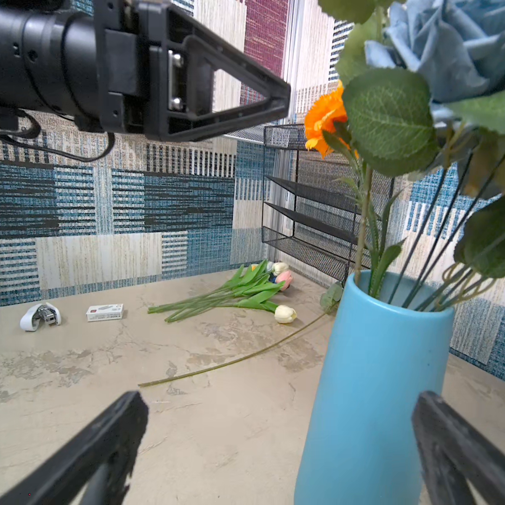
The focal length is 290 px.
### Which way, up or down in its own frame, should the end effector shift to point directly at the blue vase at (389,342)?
down

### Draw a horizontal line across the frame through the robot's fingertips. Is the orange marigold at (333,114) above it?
yes

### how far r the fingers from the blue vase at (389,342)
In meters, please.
0.105 m

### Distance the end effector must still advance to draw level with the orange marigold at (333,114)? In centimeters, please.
15.6 cm

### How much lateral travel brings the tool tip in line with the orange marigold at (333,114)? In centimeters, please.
4.0 cm right

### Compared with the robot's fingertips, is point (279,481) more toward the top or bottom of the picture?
bottom

